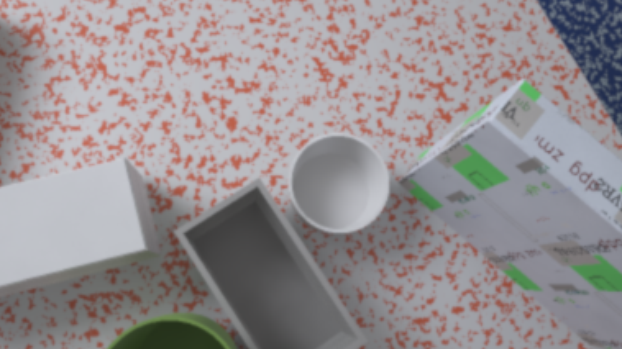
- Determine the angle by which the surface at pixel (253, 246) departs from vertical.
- 90 deg.
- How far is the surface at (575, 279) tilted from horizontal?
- 90 deg.
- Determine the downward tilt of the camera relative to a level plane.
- 75 deg.
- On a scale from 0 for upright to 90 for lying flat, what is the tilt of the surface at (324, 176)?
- 90 deg.
